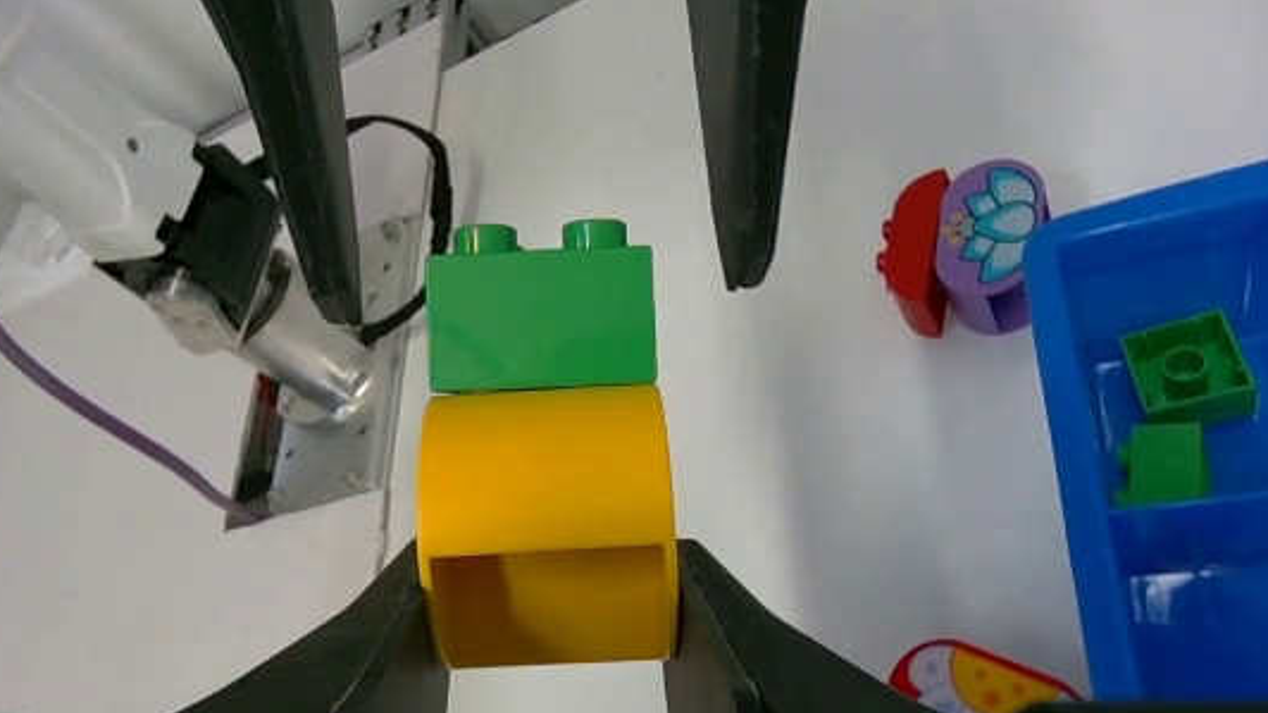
1. Cropping steadily from the left border, which object starts losing pixels first: the red lego at x=906, y=261 or the green brick at x=558, y=318?
The green brick.
2. Reading the scene right to left like a line of text, which comes first, the green brick at x=558, y=318 or the red lego at x=906, y=261?
The red lego.
3. Compared with the spot now at the image centre, does the blue tray at x=1200, y=592 slip out of the picture later or earlier when the camera turns right?
Later.
